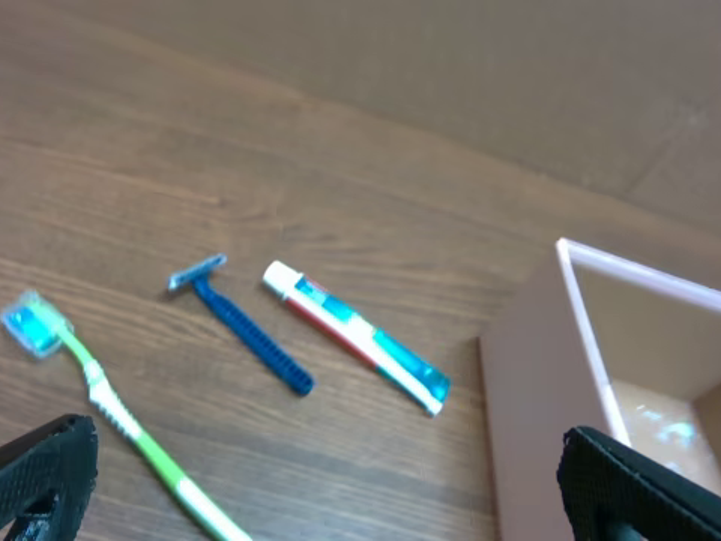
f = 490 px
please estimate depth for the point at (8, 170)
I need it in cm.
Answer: 33.8 cm.
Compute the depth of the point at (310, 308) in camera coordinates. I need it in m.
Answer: 0.323 m.
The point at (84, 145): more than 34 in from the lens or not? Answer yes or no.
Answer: No.
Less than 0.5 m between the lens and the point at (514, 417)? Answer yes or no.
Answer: Yes.
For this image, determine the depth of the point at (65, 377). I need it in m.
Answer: 0.250 m.
